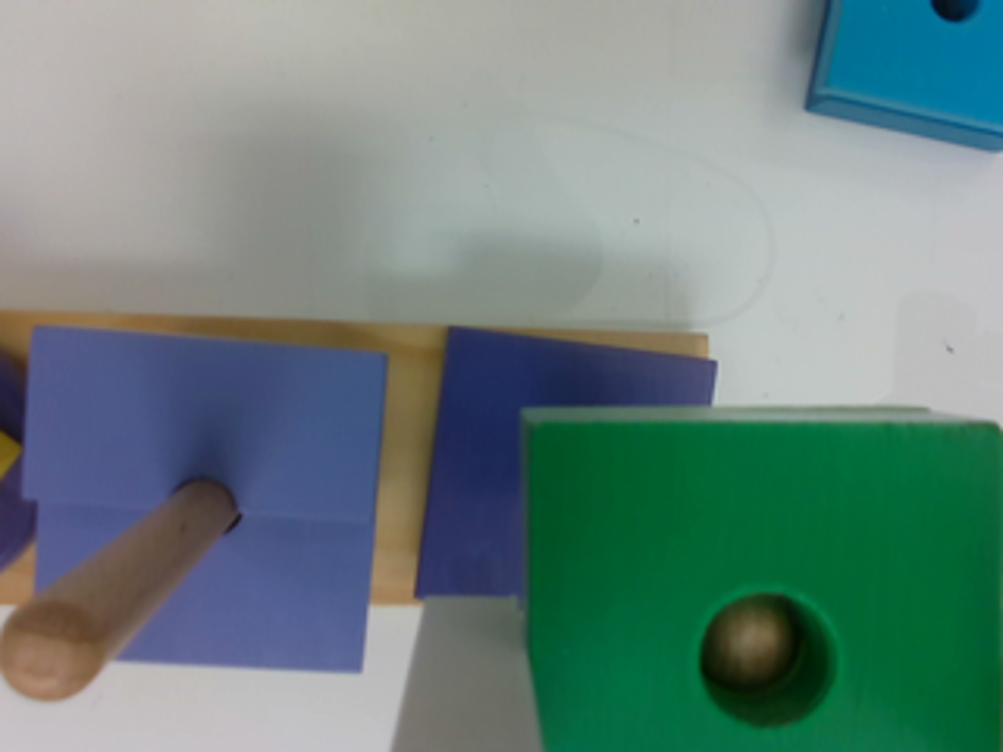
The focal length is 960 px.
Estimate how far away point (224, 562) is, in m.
0.225
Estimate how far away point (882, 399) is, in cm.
32.3
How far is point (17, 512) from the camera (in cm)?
26.4
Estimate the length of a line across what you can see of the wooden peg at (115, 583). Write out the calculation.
True size ≈ 1.3 cm
Edge pixels: (89, 557), (149, 617)
Apparent size = √((149 - 89)² + (617 - 557)²) = 85 px
